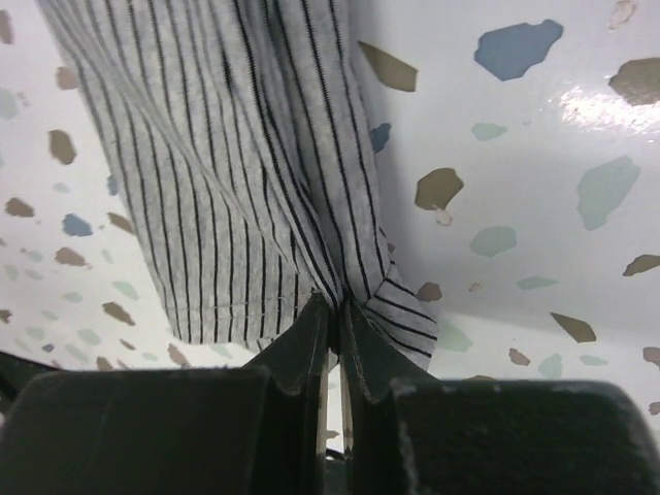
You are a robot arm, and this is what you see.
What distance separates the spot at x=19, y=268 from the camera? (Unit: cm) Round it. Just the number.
22
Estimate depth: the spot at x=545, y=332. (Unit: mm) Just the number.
143
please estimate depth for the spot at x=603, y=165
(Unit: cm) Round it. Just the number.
11
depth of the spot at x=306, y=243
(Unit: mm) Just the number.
127
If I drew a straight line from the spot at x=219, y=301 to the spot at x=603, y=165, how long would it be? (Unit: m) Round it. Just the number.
0.14
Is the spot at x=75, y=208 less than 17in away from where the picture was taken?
yes
